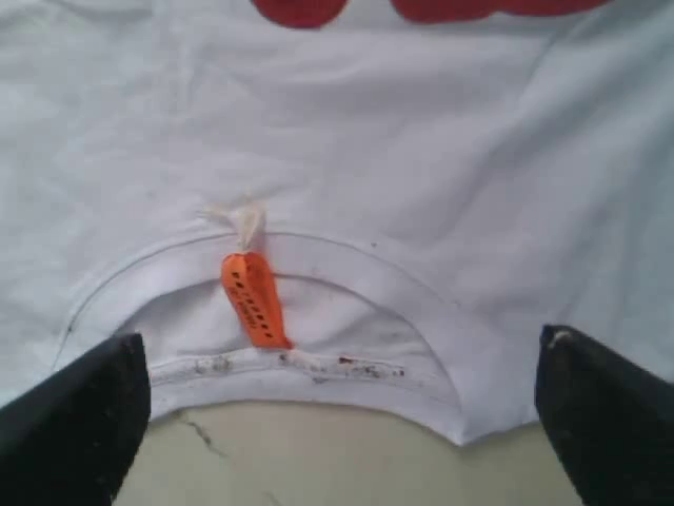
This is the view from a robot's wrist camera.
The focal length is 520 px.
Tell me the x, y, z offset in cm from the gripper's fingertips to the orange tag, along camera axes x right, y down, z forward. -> (-3.6, -1.3, 8.2)
